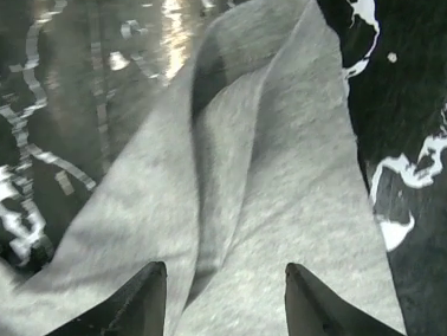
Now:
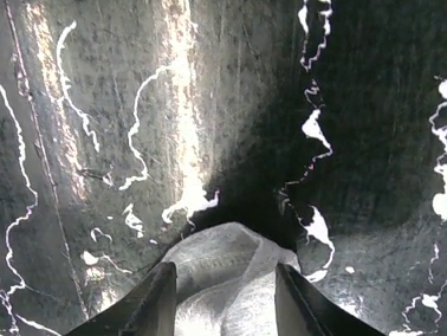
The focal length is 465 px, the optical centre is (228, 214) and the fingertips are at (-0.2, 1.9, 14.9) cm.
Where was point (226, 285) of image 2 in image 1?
[264, 73]
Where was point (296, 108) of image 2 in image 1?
out of view
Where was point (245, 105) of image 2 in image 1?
out of view
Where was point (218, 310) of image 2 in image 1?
[249, 114]
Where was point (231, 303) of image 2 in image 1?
[264, 103]
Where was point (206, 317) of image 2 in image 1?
[235, 121]
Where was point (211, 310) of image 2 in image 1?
[241, 112]
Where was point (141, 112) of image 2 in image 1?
out of view
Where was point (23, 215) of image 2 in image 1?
[53, 9]
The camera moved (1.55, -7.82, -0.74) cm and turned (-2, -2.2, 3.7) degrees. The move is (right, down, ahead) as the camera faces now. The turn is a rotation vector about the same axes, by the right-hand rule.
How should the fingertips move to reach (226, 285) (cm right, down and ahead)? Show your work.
Same point in image 1: (264, 73)
Lens distortion: small
With the camera's turn undone = (264, 73) rotated by (2, 2.2, -3.7) degrees = (273, 52)
Parallax in y = 52 − 285 = -233 px
Pixels from centre = 52 − 214 = -162 px
Depth = (focal length × move down − pixels from centre × move ahead) / parallax = (465 × (-7.82) − (-162) × (-0.74)) / (-233) = (-3636.3 − 119.88) / (-233) = -3756.18 / (-233) = 16.1 cm
Right of the camera = (x − centre x) × depth / focal length = (226 − 228) × 16.1 / 465 = -0.1 cm
Down from the camera = (y − centre y) × depth / focal length = (285 − 214) × 16.1 / 465 = 2.5 cm
From the fingertips = (right, down, depth) − fingertips = (-0.1, 2.5, 16.1) − (-0.2, 1.9, 14.9) = (0.1, 0.6, 1.2) cm
Between the fingers? maybe
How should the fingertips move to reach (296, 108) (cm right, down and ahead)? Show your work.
Same point in image 1: out of view, so can't triangulate
Depth ≈ 12.9 cm
Right of the camera = (x − centre x) × depth / focal length = (296 − 228) × 12.9 / 465 = 1.9 cm
Down from the camera = (y − centre y) × depth / focal length = (108 − 214) × 12.9 / 465 = -2.9 cm
From the fingertips = (right, down, depth) − fingertips = (1.9, -2.9, 12.9) − (-0.2, 1.9, 14.9) = (2.1, -4.8, -2.0) cm
Between the fingers? no
